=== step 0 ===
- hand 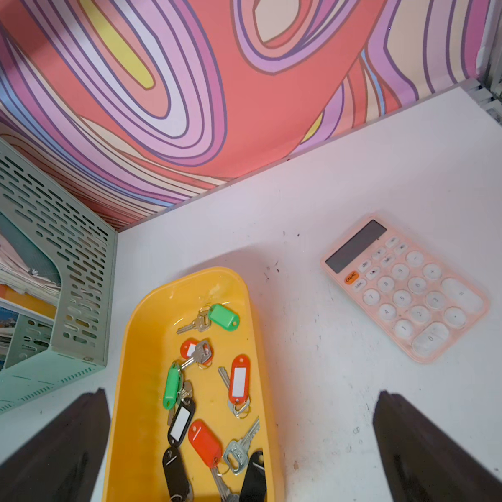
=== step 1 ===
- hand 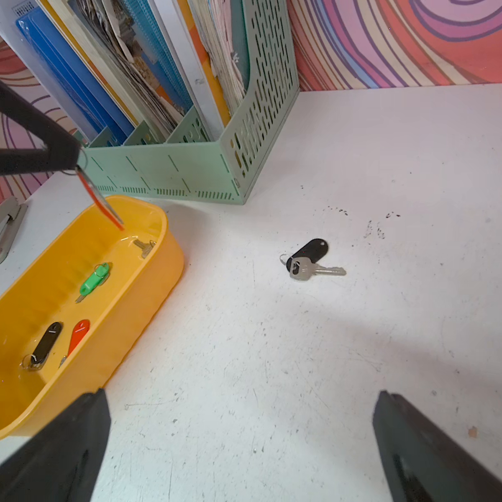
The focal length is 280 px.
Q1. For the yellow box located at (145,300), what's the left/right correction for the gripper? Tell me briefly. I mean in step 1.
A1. Looks like 10.7 cm left.

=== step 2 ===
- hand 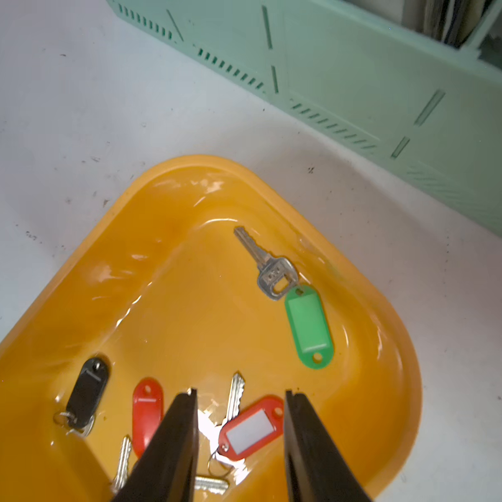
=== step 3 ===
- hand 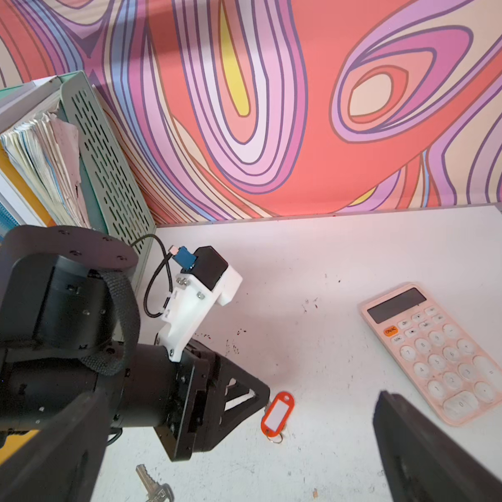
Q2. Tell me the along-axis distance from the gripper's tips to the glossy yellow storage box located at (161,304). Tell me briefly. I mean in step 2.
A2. About 10.4 cm along the axis.

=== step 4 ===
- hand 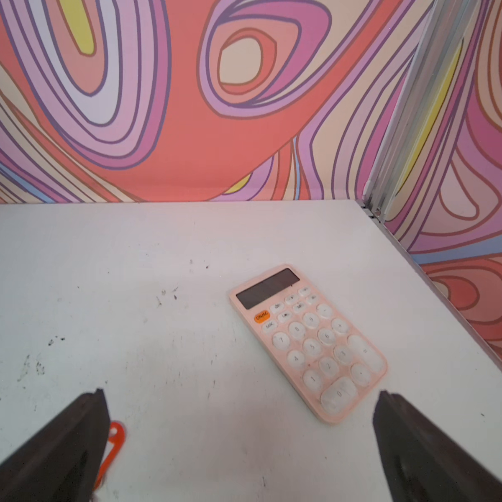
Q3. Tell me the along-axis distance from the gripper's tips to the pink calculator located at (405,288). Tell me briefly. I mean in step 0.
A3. 18.2 cm more.

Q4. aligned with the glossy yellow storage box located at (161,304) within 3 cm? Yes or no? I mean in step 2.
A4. No.

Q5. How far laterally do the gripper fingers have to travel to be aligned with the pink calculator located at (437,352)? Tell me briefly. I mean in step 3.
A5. Should be 21.7 cm right.

